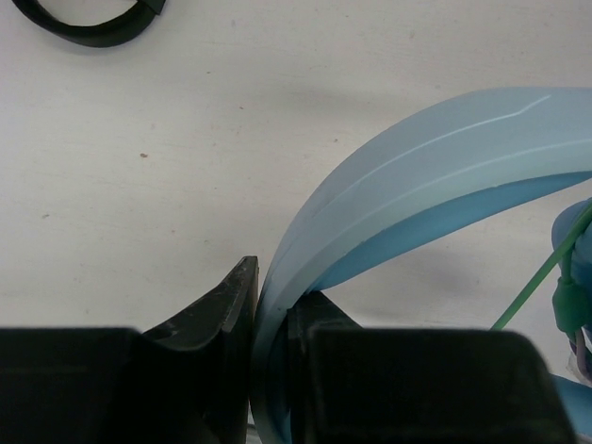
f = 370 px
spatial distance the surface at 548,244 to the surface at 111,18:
465 millimetres
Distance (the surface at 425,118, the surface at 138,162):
329 millimetres
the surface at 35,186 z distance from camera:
367 millimetres
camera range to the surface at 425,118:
90 millimetres
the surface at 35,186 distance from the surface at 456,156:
417 millimetres
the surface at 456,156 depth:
77 millimetres
